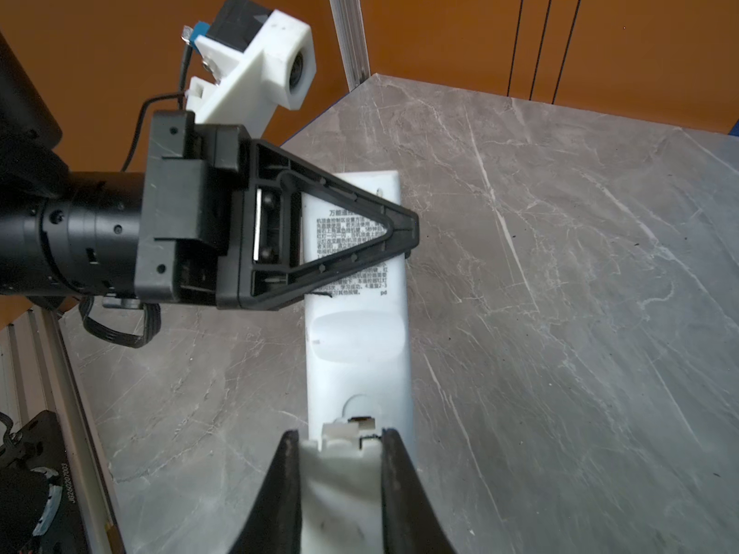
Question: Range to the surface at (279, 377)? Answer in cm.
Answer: ~31.6 centimetres

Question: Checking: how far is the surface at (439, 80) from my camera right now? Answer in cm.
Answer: ~60.2 centimetres

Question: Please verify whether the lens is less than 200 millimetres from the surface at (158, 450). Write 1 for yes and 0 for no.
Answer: 0

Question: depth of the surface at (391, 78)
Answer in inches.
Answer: ~25.2 inches

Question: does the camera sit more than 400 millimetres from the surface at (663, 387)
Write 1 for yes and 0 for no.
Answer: 0

